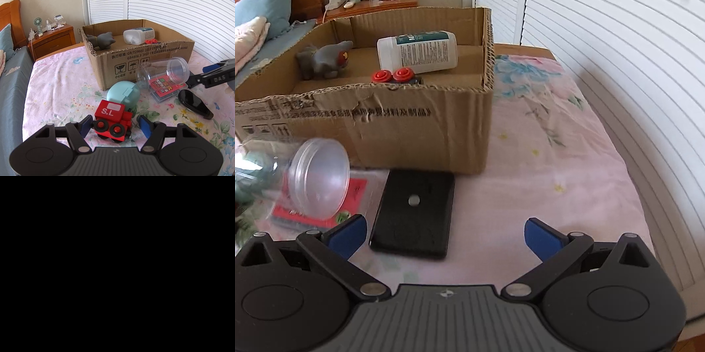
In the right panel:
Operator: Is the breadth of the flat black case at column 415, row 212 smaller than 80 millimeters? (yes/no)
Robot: yes
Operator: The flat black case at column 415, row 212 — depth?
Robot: 164 millimeters
